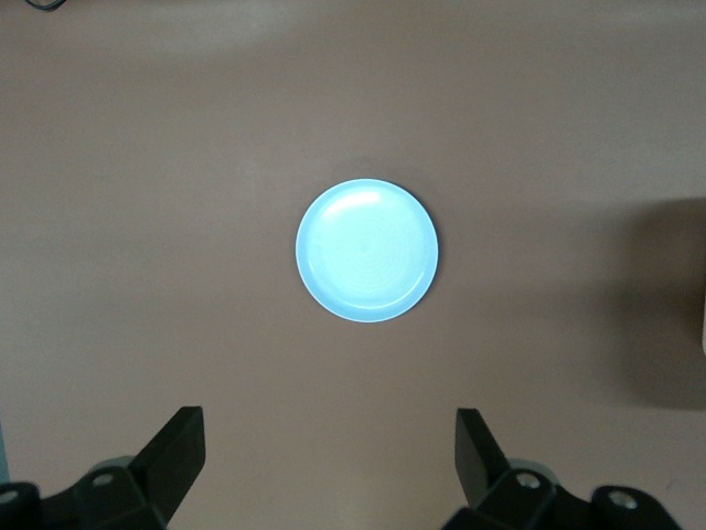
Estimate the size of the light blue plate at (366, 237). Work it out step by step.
Physical size ~ 18.5 cm
Edge pixels: (366, 179), (366, 321)
Size in the image = 321 - 179 = 142 px
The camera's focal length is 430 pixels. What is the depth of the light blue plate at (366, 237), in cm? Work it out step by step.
Depth = focal length * physical size / size in the image = 430 * 18.5 / 142 = 56.0 cm
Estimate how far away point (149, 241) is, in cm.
62.9
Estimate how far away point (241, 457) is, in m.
0.656
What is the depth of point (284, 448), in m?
0.639
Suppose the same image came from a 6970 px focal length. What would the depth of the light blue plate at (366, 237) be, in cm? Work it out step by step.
Depth = focal length * physical size / size in the image = 6970 * 18.5 / 142 = 908.1 cm
